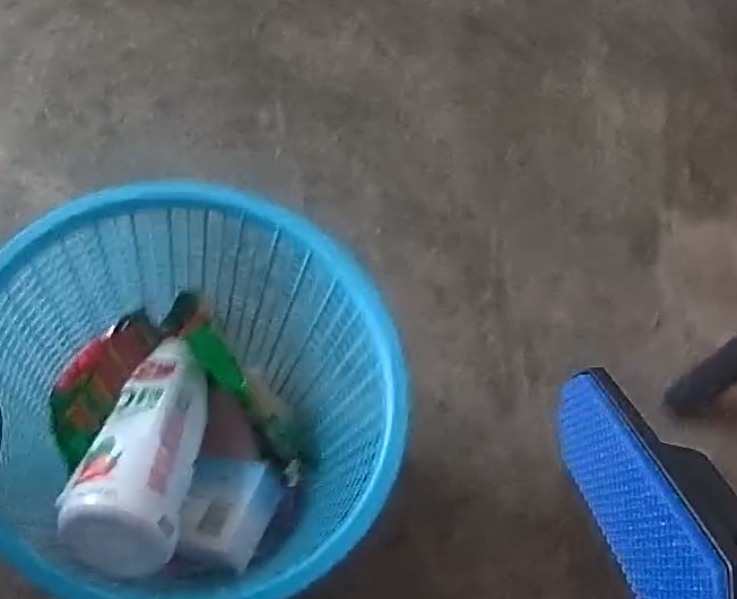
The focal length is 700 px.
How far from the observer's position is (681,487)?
0.09m

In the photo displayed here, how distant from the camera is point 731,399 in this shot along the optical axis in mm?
689

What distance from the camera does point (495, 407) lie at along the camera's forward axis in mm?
634

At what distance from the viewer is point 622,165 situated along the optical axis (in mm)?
812

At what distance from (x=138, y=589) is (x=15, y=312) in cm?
18.4

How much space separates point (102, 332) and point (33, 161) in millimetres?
277

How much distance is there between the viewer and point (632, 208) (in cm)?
78.3

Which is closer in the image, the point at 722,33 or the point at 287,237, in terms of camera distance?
the point at 287,237

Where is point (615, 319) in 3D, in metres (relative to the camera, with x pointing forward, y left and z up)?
(0.707, -0.262, -0.027)

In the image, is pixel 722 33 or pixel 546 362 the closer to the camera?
pixel 546 362

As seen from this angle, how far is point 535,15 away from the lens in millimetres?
917

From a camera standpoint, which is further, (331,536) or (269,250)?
(269,250)

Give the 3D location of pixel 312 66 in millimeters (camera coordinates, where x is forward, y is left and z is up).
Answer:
(783, 63, 274)

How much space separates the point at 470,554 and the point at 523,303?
256mm

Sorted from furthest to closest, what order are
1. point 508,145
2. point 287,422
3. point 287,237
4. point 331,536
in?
point 508,145 → point 287,422 → point 287,237 → point 331,536

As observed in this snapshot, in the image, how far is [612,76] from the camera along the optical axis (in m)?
0.89

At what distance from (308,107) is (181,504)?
1.639 ft

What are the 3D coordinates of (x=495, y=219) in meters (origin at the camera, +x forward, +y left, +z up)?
(0.732, -0.137, 0.083)

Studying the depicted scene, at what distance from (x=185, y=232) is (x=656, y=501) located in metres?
0.39

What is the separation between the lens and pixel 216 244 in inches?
17.58

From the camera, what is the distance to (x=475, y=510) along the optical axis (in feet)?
1.92

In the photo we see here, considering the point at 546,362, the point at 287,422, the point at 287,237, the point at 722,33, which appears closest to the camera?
the point at 287,237

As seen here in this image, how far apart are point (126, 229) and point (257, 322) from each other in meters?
0.12
